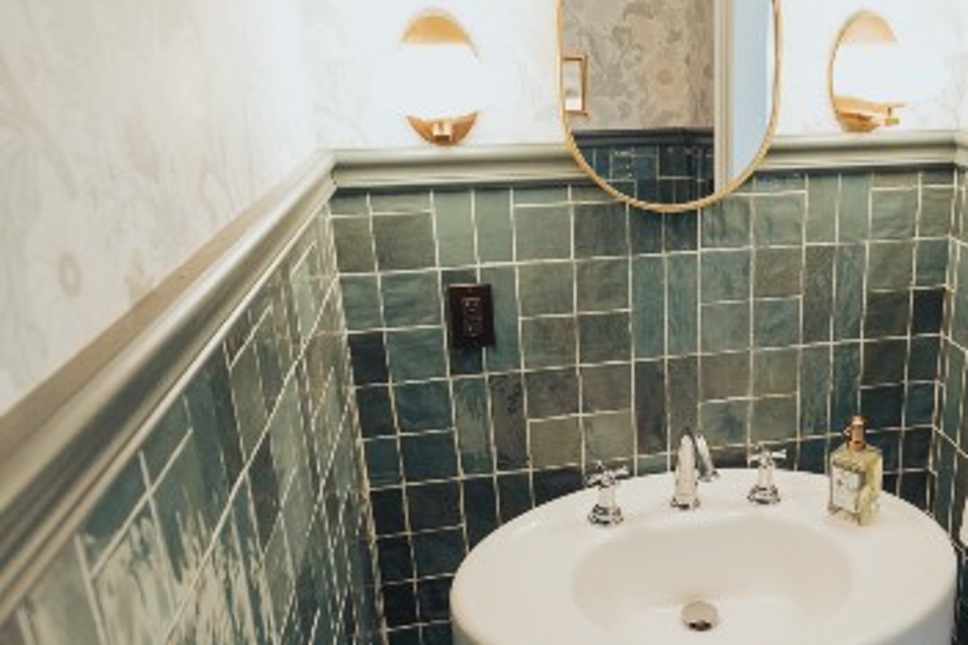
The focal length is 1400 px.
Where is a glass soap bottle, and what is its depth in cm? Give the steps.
Location: (856, 475)
Edge pixels: (856, 417), (856, 522)
Size in the image = 522 - 417 = 105 px
Actual size ≈ 16.2 cm
Depth = focal length · actual size / size in the image = 1400 · 16.2 / 105 = 216.0 cm
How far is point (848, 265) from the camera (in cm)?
231.7
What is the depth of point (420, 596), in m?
2.357
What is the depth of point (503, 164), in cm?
212.1
